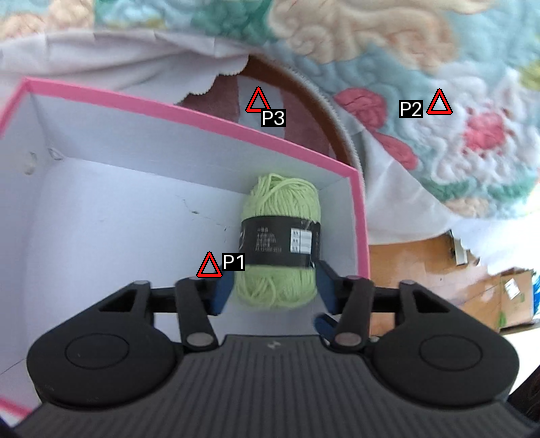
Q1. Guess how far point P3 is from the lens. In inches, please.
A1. 10.0 inches.

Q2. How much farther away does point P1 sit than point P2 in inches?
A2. 3.9 inches.

